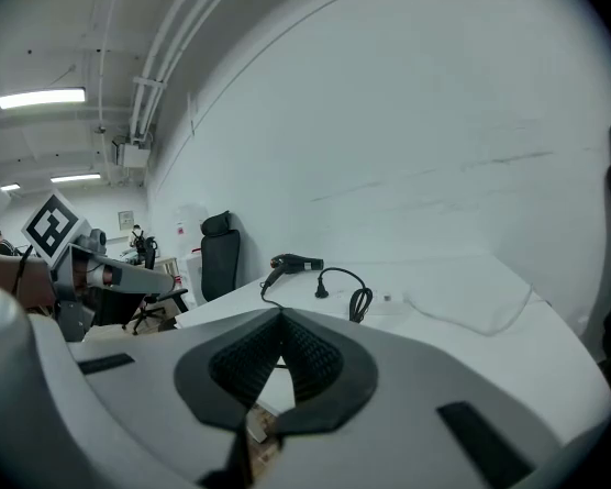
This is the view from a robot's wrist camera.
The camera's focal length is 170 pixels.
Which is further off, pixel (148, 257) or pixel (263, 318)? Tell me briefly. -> Of pixel (148, 257) and pixel (263, 318), the camera is farther from pixel (148, 257).
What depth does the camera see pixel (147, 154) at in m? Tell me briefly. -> Pixel (147, 154) sits 2.18 m from the camera.
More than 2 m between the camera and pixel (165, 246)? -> yes
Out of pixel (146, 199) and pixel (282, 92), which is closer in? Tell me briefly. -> Between pixel (146, 199) and pixel (282, 92), the one more in the foreground is pixel (282, 92).
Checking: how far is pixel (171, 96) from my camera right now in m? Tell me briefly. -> Measured from the camera, pixel (171, 96) is 1.54 m away.
